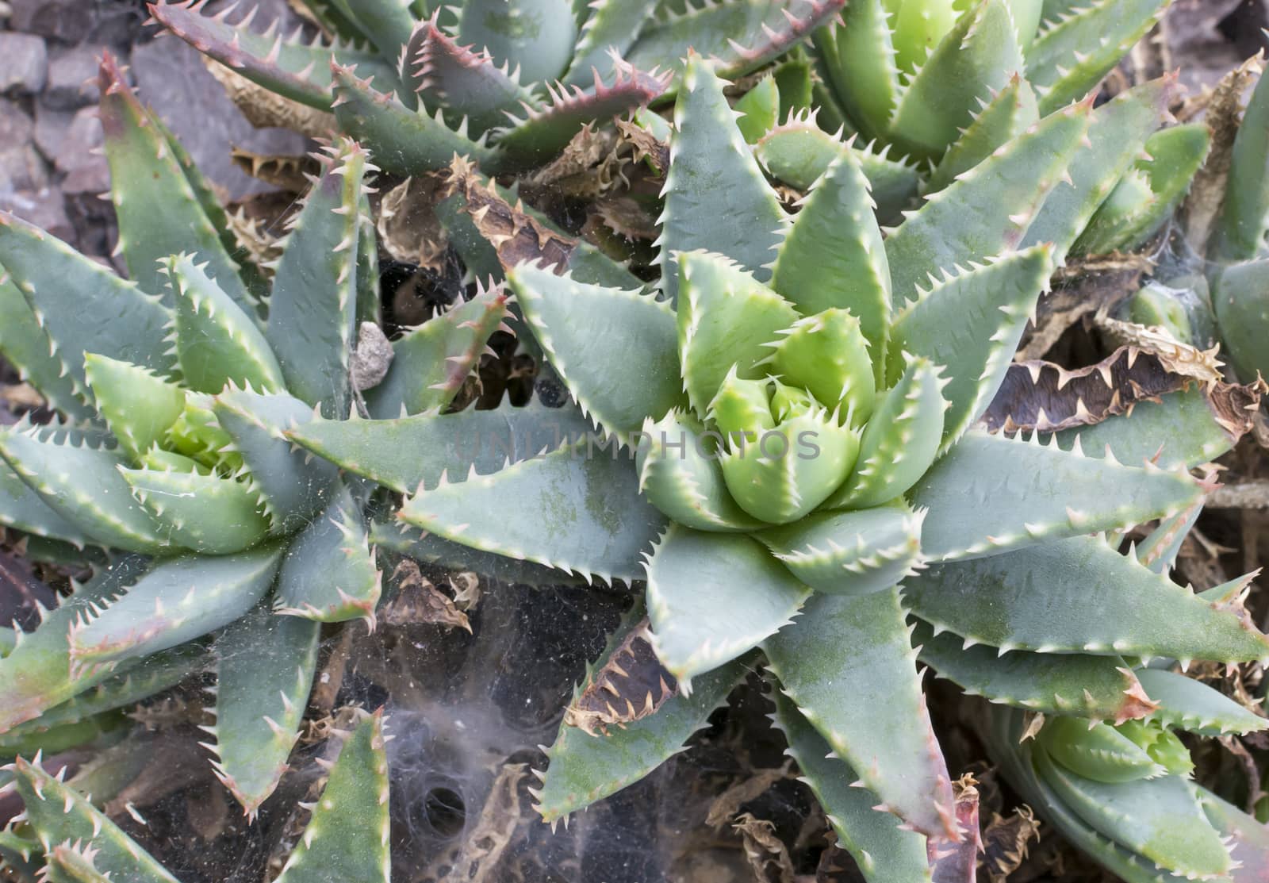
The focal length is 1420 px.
Tell me if the green succulent leaf at <1036, 495> is wider than 6 centimetres. Return JSON. Answer: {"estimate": false}
Quick one: is the brown dried leaf tip at <623, 686> under 3 centimetres wide? Return JSON. Answer: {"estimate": true}
Where along the depth axis is the thick succulent leaf at <442, 443>, counting from the camera, in cm? Return JSON. Answer: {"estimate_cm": 36.2}
Range to the brown dried leaf tip at <623, 686>, in cm? Return JSON. Answer: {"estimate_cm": 34.3}
How far are the thick succulent leaf at <442, 443> and the green succulent leaf at <1036, 495> from each other, in cm? Return JSON. Answer: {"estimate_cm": 14.7}
Along the viewing direction, how far away is the green succulent leaf at <1036, 495>, in cm? Return JSON. Answer: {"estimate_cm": 32.7}
